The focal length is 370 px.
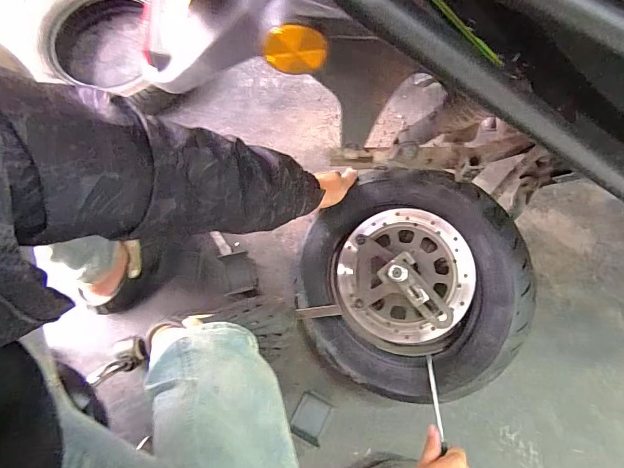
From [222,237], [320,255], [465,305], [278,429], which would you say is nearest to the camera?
[278,429]

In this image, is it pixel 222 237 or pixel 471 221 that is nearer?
pixel 471 221

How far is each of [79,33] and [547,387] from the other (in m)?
1.306

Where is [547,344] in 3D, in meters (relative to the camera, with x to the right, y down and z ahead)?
(0.472, 0.220, 0.741)

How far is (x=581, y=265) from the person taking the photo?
2.533 feet

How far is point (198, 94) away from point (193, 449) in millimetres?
741

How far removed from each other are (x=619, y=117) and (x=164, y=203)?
43.0cm

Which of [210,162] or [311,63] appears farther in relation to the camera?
[210,162]

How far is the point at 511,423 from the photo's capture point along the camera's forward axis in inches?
27.85

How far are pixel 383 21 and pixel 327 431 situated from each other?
71.6cm

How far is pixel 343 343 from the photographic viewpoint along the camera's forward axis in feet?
2.203

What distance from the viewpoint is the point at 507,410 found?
2.347 feet

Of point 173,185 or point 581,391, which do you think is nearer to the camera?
point 173,185

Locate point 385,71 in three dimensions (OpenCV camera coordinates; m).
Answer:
(0.086, -0.189, 0.430)

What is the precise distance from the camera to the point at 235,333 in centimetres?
63.0

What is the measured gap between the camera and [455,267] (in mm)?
571

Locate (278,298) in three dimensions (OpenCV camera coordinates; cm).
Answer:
(-6.4, 12.0, 69.3)

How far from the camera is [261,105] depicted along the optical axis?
0.866m

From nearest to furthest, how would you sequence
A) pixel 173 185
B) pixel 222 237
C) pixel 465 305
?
pixel 173 185
pixel 465 305
pixel 222 237

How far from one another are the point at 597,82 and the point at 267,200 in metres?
0.352

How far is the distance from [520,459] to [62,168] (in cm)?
84.4

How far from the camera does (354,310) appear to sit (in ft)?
2.038

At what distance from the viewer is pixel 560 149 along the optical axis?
0.978 ft
